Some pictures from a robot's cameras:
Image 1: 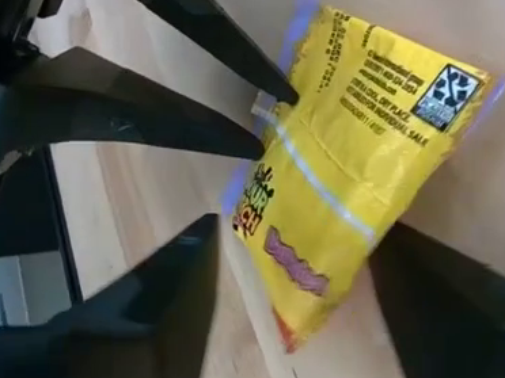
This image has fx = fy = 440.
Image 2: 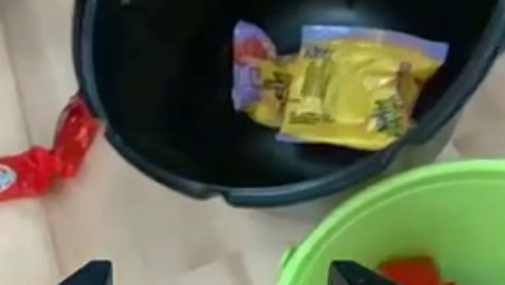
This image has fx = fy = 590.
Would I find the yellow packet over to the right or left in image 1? right
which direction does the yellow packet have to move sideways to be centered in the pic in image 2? left
